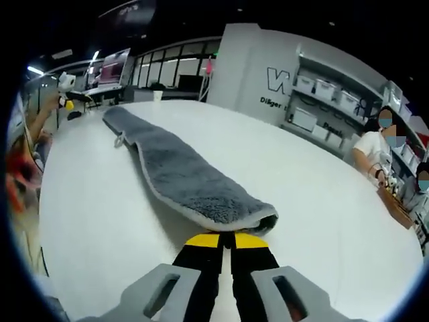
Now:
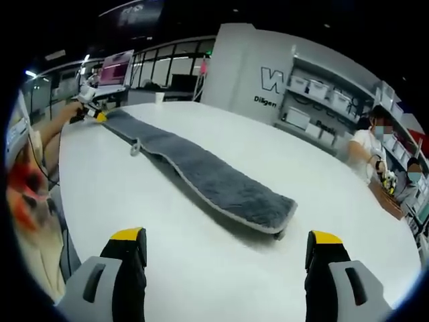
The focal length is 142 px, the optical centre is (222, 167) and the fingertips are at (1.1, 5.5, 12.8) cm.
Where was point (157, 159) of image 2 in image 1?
[135, 151]
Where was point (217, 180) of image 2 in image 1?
[178, 172]
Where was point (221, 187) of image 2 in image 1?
[175, 177]
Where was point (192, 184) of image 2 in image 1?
[147, 173]
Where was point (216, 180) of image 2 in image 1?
[178, 172]
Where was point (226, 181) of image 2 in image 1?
[189, 174]
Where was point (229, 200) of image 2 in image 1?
[177, 191]
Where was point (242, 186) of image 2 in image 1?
[204, 180]
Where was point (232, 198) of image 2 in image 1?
[183, 189]
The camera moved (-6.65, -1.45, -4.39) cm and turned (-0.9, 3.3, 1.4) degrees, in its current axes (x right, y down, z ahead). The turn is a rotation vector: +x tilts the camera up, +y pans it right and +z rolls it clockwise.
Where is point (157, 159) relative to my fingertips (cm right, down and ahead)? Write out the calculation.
Same point in image 1: (135, 151)
Lens distortion: too large to triangulate
Depth by eye ≈ 30.6 cm
Right of the camera ≈ -15.3 cm
Down from the camera ≈ -1.8 cm
From the fingertips = (right, down, depth) - fingertips = (-15.3, -1.8, 30.6) - (1.1, 5.5, 12.8) = (-16.4, -7.3, 17.8) cm
If I closed now, would that point be between the fingertips? no
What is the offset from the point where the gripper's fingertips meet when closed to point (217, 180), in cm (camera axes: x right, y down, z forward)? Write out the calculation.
Same point in image 1: (178, 172)
Lens distortion: small
With the camera's turn undone = (178, 172) rotated by (0.9, -3.3, -1.4) degrees = (169, 171)
Shift in x = 169 - 217 = -48 px
Pixels from centre = 169 - 222 = -53 px
Depth = (focal length × move right - pixels from centre × move ahead) / shift = (142 × (-6.65) - (-53) × (-4.39)) / (-48) = (-944.3 - 232.67) / (-48) = -1176.97 / (-48) = 24.5 cm
Right of the camera = (x - centre x) × depth / focal length = (217 - 222) × 24.5 / 142 = -0.9 cm
Down from the camera = (y - centre y) × depth / focal length = (180 - 167) × 24.5 / 142 = 2.2 cm
From the fingertips = (right, down, depth) - fingertips = (-0.9, 2.2, 24.5) - (1.1, 5.5, 12.8) = (-2.0, -3.3, 11.7) cm
If I closed now, would that point be between the fingertips? no
